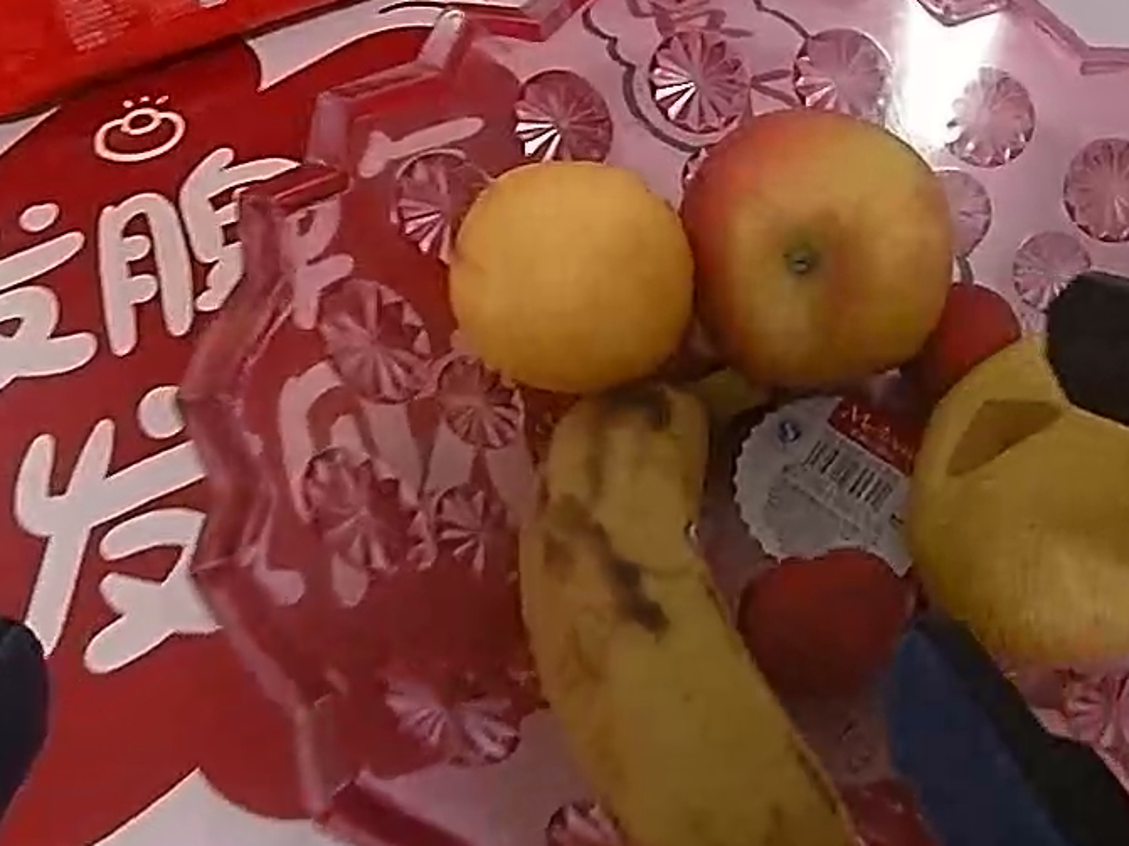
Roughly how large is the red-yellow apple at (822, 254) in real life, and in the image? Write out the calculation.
Physical size ≈ 6.3 cm
Opposite edges: (797, 110), (845, 382)
Apparent size = √((845 − 797)² + (382 − 110)²) = 276 px
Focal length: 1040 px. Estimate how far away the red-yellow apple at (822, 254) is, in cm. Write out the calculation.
Depth = focal length × physical size / apparent size = 1040 × 6.3 / 276 = 23.7 cm
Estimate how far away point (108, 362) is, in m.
0.288
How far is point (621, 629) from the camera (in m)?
0.163
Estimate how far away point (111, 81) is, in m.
0.374
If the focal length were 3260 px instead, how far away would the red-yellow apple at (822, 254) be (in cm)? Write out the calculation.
Depth = focal length × physical size / apparent size = 3260 × 6.3 / 276 = 74.4 cm
